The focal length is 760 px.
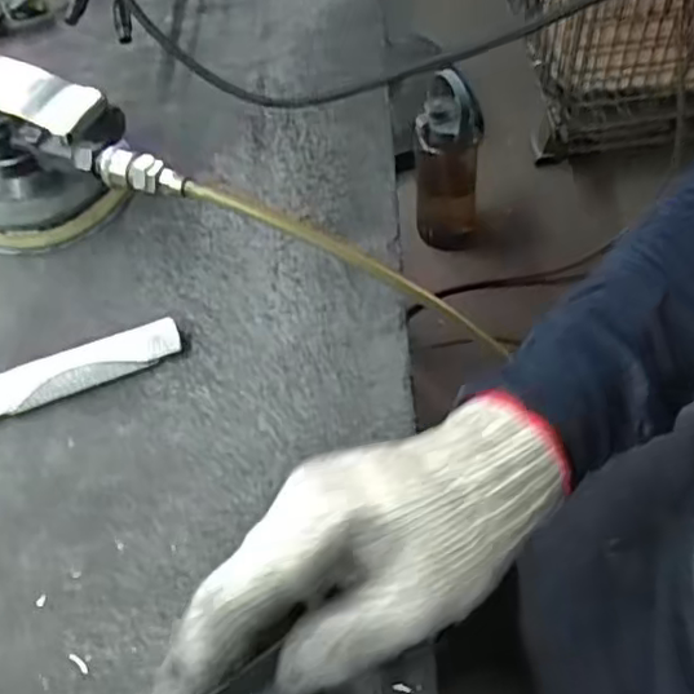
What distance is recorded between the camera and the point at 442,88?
1299 mm

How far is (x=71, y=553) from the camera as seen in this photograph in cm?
38.2

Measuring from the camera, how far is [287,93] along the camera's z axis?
573 mm

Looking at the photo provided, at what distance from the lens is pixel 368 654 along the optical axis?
0.280m

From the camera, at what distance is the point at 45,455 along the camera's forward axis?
415mm

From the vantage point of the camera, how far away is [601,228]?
155.5 cm

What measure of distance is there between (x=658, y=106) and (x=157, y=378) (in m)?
1.295

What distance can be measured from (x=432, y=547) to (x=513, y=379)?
0.097 m

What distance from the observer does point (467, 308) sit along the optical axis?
1.386 meters

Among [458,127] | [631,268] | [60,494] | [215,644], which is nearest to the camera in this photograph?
[215,644]

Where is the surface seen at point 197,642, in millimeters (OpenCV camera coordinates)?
(-53, 106, 271)

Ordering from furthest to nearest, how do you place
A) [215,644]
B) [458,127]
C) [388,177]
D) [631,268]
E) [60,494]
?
[458,127], [388,177], [60,494], [631,268], [215,644]

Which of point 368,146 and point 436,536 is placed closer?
point 436,536

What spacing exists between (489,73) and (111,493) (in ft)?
4.263

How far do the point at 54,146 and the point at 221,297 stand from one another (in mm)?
123

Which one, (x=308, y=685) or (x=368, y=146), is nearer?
(x=308, y=685)

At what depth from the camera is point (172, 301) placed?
1.529 feet

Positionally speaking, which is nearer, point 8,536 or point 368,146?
point 8,536

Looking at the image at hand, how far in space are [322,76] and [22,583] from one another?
404 millimetres

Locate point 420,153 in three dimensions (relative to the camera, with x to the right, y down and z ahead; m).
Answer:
(0.129, -0.335, 1.319)

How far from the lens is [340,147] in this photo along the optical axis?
0.527m

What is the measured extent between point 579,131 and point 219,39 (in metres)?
1.027

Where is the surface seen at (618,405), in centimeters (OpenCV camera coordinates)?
(11.9, 2.5, 32.3)
